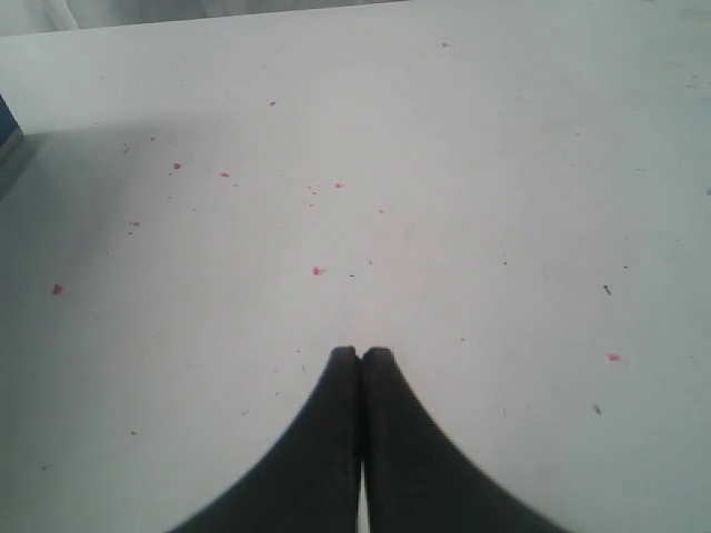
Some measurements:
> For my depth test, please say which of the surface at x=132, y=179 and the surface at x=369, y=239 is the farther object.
The surface at x=132, y=179, I'd say.
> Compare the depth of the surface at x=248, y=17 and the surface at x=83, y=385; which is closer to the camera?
Should be the surface at x=83, y=385.
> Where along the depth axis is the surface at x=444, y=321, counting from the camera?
That's 0.289 m.
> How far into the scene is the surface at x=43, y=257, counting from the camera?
Approximately 0.356 m.
